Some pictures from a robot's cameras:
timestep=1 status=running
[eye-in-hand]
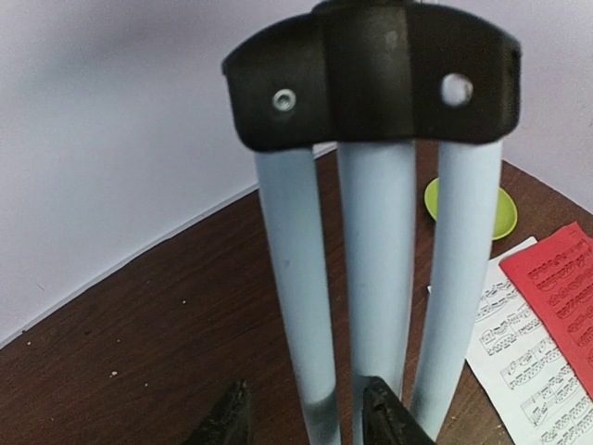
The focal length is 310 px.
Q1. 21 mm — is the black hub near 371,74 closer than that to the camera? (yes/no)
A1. No.

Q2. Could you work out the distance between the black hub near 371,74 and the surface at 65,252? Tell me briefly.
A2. Roughly 534 mm.

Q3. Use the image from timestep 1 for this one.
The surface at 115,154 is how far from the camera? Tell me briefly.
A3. Depth: 387 mm.

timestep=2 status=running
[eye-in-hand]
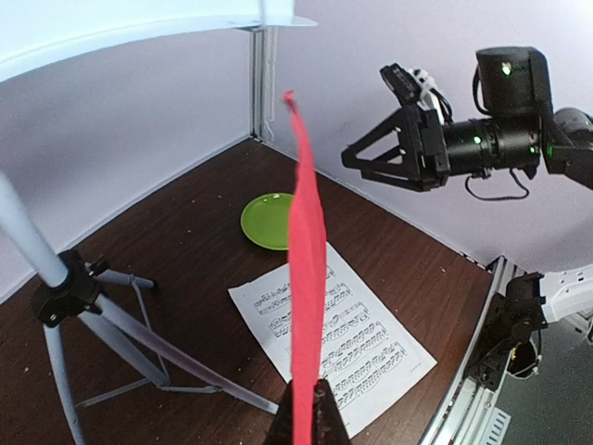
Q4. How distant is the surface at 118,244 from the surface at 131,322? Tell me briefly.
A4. Straight line: 418 mm.

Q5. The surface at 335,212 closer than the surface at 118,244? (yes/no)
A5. No.

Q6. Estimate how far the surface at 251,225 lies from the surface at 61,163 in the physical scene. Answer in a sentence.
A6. My estimate is 399 mm.

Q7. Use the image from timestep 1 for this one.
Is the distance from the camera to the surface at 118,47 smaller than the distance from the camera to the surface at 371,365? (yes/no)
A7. No.

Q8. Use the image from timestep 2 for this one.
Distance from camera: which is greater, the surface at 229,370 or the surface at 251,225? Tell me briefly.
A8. Farther: the surface at 251,225

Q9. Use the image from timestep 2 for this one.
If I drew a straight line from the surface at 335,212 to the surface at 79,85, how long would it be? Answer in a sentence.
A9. They're about 569 mm apart.

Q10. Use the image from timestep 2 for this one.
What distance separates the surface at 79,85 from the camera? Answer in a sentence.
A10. Its depth is about 414 mm.

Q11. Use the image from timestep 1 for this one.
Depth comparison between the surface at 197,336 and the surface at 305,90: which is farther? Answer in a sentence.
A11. The surface at 197,336 lies farther out.

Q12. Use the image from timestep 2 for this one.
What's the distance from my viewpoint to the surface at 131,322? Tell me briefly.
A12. Somewhere near 206 mm.

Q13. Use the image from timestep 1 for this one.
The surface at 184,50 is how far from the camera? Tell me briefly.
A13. Estimated at 368 mm.

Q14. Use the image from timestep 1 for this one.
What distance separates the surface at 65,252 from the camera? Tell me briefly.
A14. Somewhere near 400 mm.

